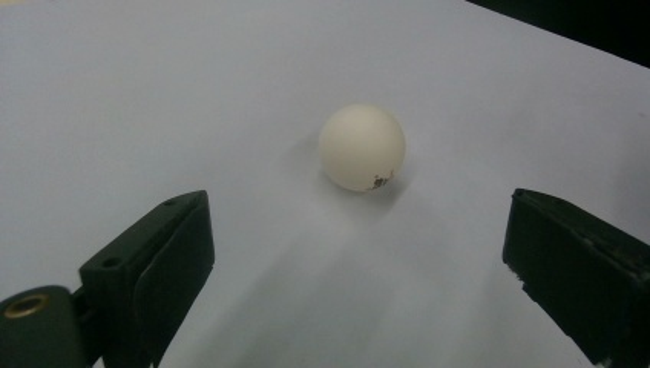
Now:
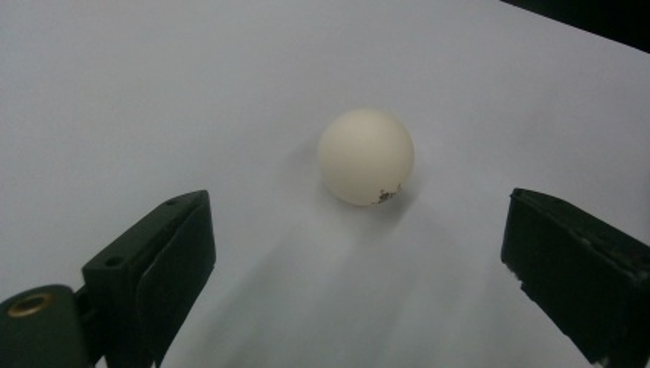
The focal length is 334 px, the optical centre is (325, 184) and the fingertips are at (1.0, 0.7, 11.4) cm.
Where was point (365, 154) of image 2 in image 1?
[361, 144]
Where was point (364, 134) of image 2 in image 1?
[360, 127]
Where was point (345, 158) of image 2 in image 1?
[343, 148]
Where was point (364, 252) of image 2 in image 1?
[361, 240]
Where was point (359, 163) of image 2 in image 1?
[356, 152]
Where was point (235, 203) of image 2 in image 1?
[237, 194]
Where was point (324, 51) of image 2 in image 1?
[321, 53]
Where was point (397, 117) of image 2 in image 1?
[391, 115]
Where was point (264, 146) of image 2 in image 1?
[266, 141]
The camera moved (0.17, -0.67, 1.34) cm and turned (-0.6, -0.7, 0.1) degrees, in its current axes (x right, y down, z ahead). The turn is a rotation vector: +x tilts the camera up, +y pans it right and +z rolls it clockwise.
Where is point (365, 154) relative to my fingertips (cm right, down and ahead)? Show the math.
Match in image 1: (361, 144)
Lens distortion: small
With the camera's turn undone = (361, 144) rotated by (0.6, 0.7, -0.1) degrees = (365, 140)
Parallax in y = 140 - 154 = -14 px
Pixels from centre = 140 - 184 = -44 px
Depth = (focal length × move down - pixels from centre × move ahead) / parallax = (334 × (-0.67) - (-44) × 1.34) / (-14) = (-223.78 - (-58.96)) / (-14) = -164.82 / (-14) = 11.8 cm
Right of the camera = (x - centre x) × depth / focal length = (365 - 325) × 11.8 / 334 = 1.4 cm
Down from the camera = (y - centre y) × depth / focal length = (154 - 184) × 11.8 / 334 = -1.1 cm
From the fingertips = (right, down, depth) - fingertips = (1.4, -1.1, 11.8) - (1.0, 0.7, 11.4) = (0.4, -1.8, 0.4) cm
Between the fingers? maybe
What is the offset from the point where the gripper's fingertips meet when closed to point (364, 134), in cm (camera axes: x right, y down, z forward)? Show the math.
Match in image 1: (360, 127)
Lens distortion: small
With the camera's turn undone = (360, 127) rotated by (0.6, 0.7, -0.1) degrees = (364, 123)
Parallax in y = 123 - 134 = -11 px
Pixels from centre = 123 - 184 = -61 px
Depth = (focal length × move down - pixels from centre × move ahead) / parallax = (334 × (-0.67) - (-61) × 1.34) / (-11) = (-223.78 - (-81.74)) / (-11) = -142.04 / (-11) = 12.9 cm
Right of the camera = (x - centre x) × depth / focal length = (364 - 325) × 12.9 / 334 = 1.5 cm
Down from the camera = (y - centre y) × depth / focal length = (134 - 184) × 12.9 / 334 = -1.9 cm
From the fingertips = (right, down, depth) - fingertips = (1.5, -1.9, 12.9) - (1.0, 0.7, 11.4) = (0.5, -2.6, 1.5) cm
Between the fingers? no
